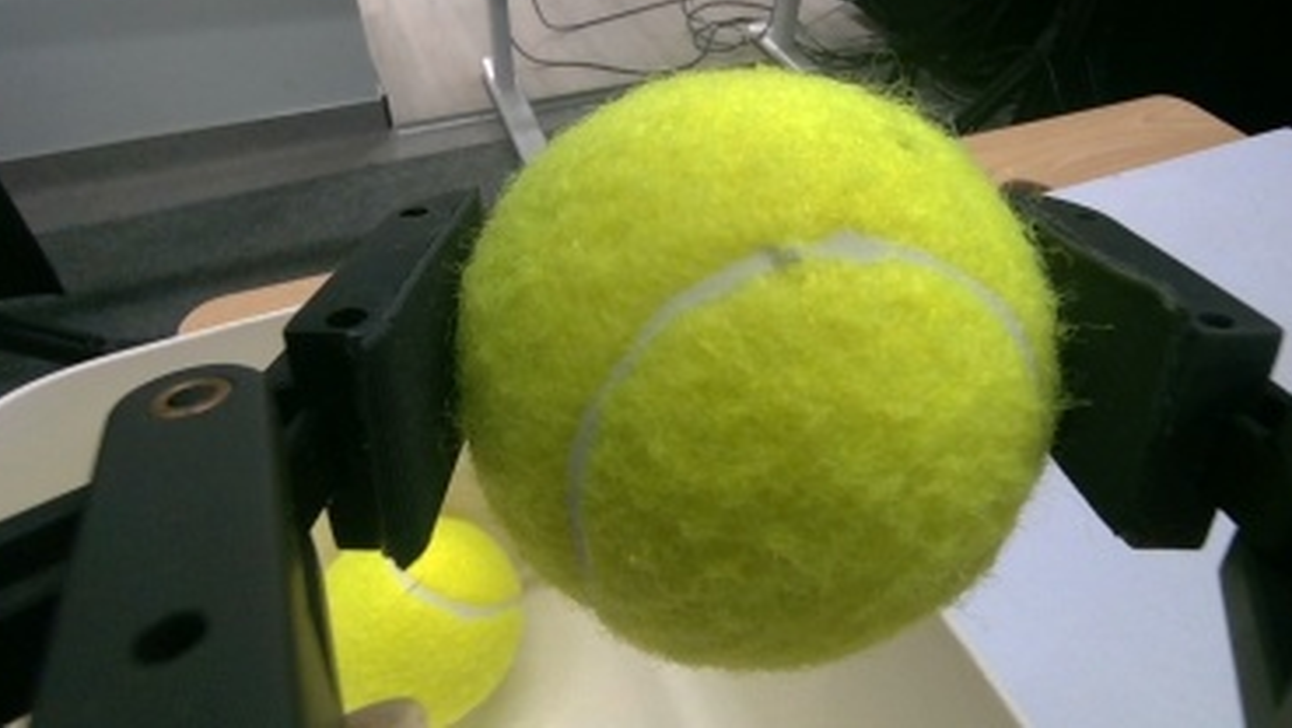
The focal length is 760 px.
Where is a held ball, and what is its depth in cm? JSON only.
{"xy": [754, 369], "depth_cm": 5.5}
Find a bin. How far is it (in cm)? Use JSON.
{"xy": [54, 428], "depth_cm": 18.0}
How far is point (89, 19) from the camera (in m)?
1.412
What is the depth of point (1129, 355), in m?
0.081
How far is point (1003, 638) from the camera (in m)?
0.294
